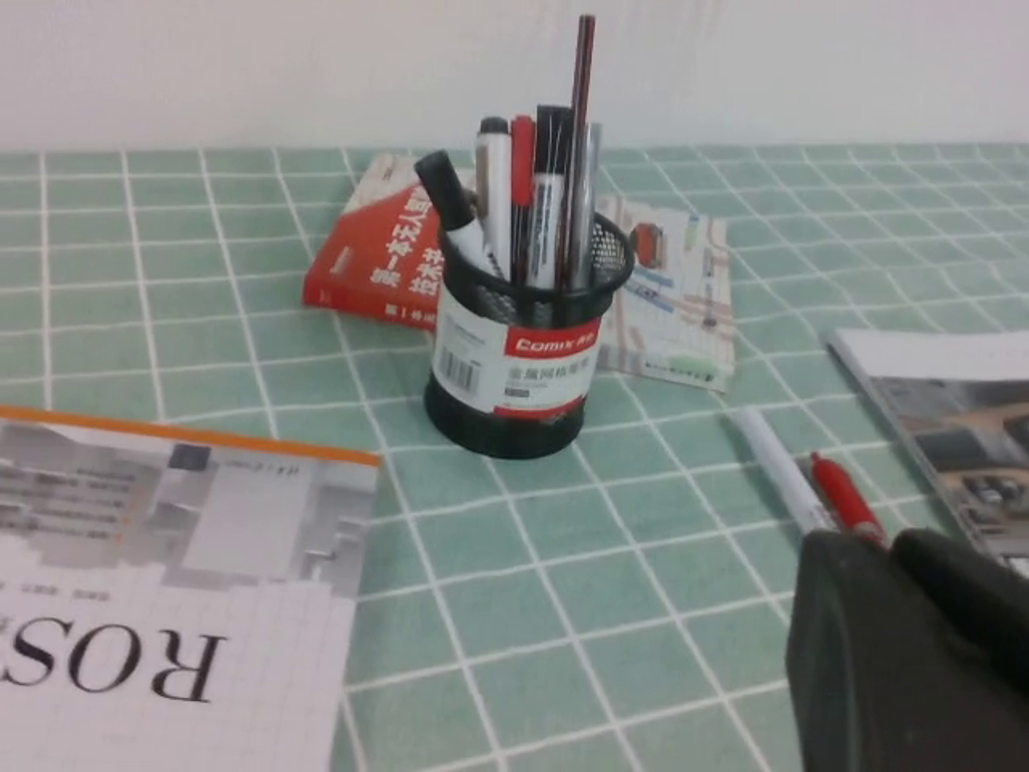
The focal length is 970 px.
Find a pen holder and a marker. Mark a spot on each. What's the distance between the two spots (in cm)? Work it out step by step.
Pen holder: pixel (516, 349), depth: about 44.4 cm
Marker: pixel (494, 140), depth: about 42.9 cm
Offset across the image: about 9.2 cm
Depth offset = 44.4 - 42.9 = 1.5 cm
Distance = sqrt(offset across the image^2 + depth offset^2) = sqrt(9.2^2 + 1.5^2) = 9.3 cm
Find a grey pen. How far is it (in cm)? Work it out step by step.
Location: (581, 245)
Edge pixels: (578, 289), (588, 126)
Apparent span = sqrt((588 - 578)^2 + (289 - 126)^2) = 163 px
Real span: about 7.2 cm
Distance = focal length * real span / apparent span = 970 * 7.2 / 163 = 42.8 cm
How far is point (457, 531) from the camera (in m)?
0.445
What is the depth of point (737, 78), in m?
0.778
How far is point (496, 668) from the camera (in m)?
0.389
